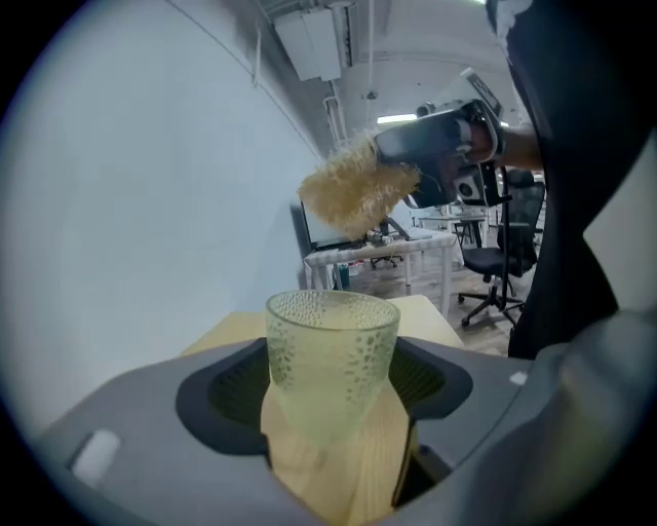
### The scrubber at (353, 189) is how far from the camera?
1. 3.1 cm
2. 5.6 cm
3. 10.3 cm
3

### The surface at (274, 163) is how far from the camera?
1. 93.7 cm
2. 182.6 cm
1

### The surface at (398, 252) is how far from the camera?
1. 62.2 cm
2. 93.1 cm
2

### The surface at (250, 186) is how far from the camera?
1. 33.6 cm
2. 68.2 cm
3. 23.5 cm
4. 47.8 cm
2

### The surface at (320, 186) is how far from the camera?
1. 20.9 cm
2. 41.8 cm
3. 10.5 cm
3

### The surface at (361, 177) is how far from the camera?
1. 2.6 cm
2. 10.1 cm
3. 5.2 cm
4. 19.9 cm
2

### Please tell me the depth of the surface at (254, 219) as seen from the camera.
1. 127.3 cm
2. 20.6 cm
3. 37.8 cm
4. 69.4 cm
4

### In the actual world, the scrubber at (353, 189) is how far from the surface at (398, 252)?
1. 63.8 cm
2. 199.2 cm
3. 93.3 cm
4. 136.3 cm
3

